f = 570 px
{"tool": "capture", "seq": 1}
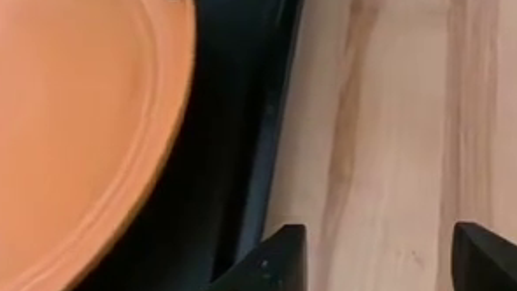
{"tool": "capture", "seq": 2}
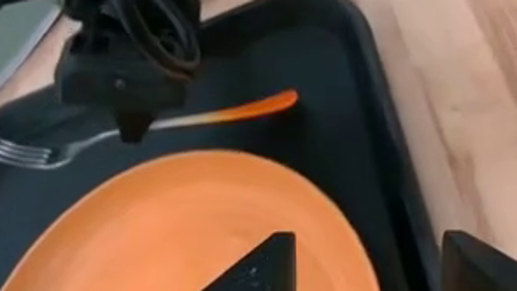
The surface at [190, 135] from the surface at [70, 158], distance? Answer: About 103 mm
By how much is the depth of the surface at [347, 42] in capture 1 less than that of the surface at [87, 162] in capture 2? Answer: 175 mm
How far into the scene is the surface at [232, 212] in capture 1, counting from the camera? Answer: About 233 mm
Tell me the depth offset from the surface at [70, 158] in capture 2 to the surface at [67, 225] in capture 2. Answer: About -74 mm
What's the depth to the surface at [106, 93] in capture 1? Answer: About 271 mm
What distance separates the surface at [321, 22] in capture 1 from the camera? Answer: About 269 mm
